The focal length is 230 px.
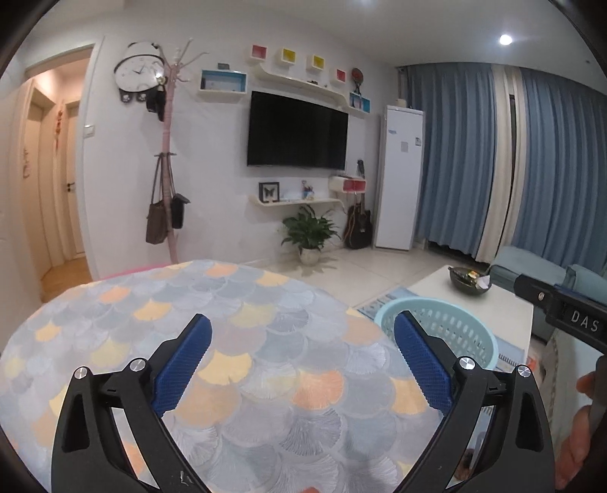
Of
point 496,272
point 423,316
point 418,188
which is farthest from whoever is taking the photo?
point 418,188

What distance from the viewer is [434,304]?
0.47 metres

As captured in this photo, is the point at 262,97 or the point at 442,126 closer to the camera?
the point at 262,97

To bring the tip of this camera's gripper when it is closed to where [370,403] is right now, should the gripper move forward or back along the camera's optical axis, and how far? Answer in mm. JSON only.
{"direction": "forward", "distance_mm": 42}

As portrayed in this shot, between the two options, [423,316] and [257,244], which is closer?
[423,316]

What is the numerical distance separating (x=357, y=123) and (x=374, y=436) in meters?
2.70

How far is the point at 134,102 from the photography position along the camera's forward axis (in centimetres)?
102.6

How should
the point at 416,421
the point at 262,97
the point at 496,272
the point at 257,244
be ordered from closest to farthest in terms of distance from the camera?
the point at 416,421, the point at 496,272, the point at 262,97, the point at 257,244

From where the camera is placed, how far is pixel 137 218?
52.40 inches

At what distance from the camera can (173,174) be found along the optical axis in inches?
55.40

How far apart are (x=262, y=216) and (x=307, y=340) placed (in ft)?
5.88

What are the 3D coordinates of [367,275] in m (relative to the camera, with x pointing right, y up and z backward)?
(0.578, -0.216, -2.067)

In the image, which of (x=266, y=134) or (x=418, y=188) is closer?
(x=266, y=134)

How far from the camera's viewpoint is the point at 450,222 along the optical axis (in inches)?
94.58

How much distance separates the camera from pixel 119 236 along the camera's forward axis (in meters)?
1.28

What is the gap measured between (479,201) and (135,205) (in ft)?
10.60

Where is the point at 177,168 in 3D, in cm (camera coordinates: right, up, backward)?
(-90.0, 59.3, -140.9)

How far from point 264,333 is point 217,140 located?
1.67m

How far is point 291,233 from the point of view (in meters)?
2.04

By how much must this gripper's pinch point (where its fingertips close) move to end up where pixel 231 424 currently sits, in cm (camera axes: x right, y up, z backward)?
(-5.9, -10.7, -1.6)

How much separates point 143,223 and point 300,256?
137.4cm

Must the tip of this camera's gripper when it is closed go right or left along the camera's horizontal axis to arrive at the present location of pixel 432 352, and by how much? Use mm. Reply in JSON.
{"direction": "right", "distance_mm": 49}

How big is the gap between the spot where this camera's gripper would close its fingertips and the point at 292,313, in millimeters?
171

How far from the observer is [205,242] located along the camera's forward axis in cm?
171.7

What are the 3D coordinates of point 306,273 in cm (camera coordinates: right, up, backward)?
(2.2, -18.8, -204.1)

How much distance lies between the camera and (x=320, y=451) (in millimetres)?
130

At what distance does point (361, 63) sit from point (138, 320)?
9.908 feet
